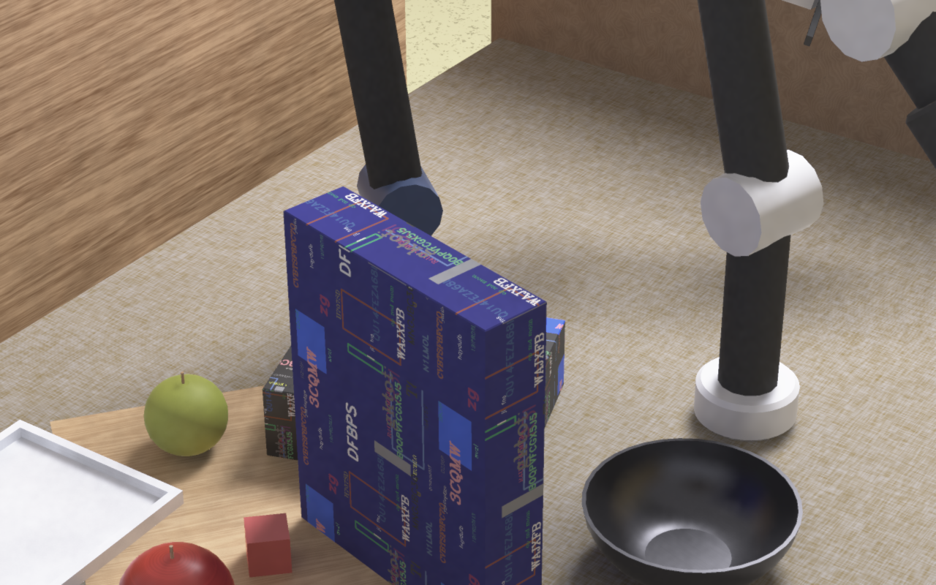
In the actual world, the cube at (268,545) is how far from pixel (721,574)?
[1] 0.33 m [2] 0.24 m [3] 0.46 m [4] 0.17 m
[1] 0.33 m
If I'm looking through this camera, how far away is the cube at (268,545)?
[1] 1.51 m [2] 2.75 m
[1] 1.51 m
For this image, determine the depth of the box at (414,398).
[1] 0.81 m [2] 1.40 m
[2] 1.40 m
